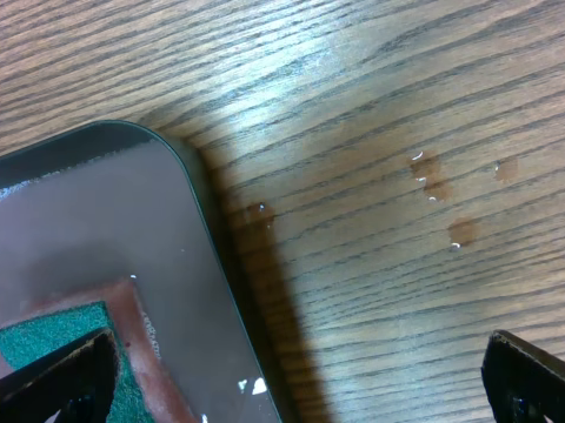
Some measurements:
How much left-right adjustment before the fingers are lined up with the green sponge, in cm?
Left 11.6 cm.

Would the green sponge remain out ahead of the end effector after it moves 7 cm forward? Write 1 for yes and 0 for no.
0

